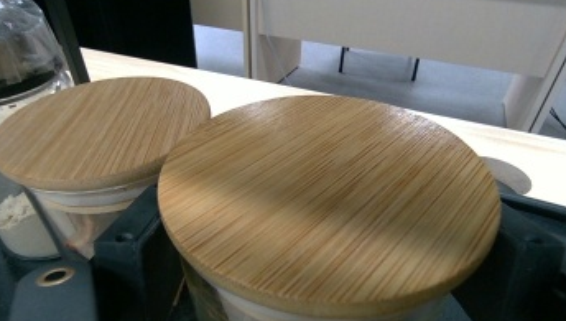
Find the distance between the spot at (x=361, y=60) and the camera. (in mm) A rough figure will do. It's 2317 mm away.
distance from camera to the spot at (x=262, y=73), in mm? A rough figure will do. The spot at (x=262, y=73) sits about 1767 mm away.
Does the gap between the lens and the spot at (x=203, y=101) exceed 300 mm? no
